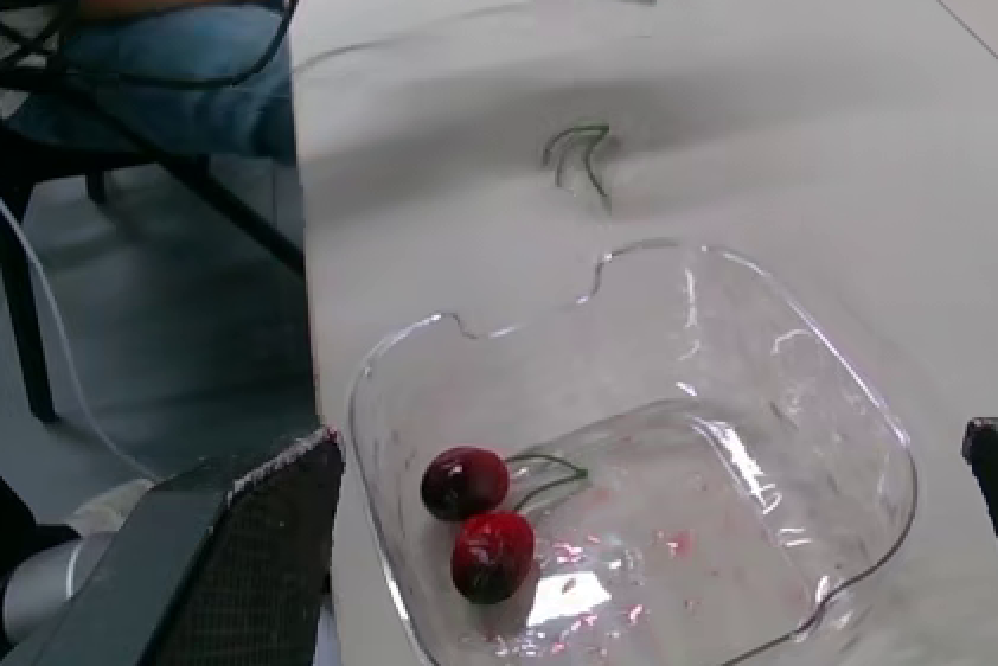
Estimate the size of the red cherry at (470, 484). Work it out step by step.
Actual span: about 3.1 cm
Endpoints: (423, 484), (508, 484)
Apparent span = 508 - 423 = 85 px
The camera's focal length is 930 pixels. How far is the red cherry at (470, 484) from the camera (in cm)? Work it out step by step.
Depth = focal length * actual span / apparent span = 930 * 3.1 / 85 = 33.9 cm
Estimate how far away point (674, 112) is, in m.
0.508
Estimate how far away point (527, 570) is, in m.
0.327
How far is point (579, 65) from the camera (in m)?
0.546
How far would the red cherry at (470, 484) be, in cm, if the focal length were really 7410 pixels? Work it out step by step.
Depth = focal length * actual span / apparent span = 7410 * 3.1 / 85 = 270.2 cm
